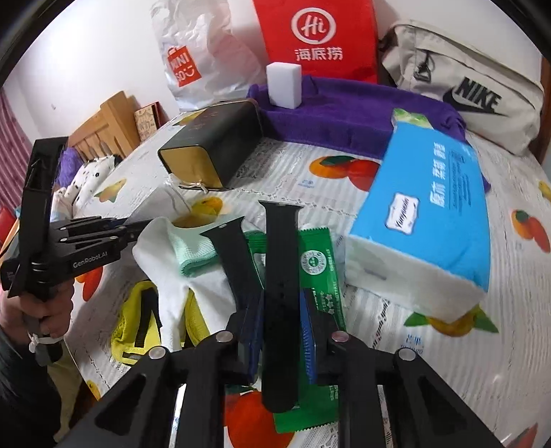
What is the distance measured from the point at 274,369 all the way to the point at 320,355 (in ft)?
0.143

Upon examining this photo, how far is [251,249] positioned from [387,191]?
92 millimetres

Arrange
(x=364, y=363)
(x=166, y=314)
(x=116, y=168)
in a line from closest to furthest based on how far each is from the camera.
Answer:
(x=364, y=363)
(x=166, y=314)
(x=116, y=168)

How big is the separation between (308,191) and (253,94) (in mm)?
234

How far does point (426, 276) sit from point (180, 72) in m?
0.551

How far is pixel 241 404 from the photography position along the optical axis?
0.102m

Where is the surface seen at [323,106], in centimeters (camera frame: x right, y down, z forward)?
(8.1, -20.6, 33.8)

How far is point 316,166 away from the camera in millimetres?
235

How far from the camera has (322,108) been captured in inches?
13.01

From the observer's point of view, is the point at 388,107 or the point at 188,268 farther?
the point at 388,107

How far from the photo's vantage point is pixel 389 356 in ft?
0.214

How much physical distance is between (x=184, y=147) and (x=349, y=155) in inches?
7.22

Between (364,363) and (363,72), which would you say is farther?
(363,72)

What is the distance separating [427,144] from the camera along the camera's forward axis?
0.139 m

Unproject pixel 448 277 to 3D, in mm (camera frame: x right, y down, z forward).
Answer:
(85, 25, 81)

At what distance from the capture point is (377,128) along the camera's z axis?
0.668 ft

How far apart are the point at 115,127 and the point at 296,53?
83.8 centimetres

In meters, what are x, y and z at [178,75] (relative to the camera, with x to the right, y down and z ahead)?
(-0.226, -0.347, 0.388)

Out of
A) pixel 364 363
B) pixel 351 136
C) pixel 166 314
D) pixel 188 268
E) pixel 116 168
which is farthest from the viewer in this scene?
pixel 116 168

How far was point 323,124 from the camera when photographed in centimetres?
23.6

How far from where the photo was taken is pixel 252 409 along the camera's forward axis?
9.9 cm

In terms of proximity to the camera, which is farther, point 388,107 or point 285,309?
point 388,107

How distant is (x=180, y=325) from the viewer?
0.352ft
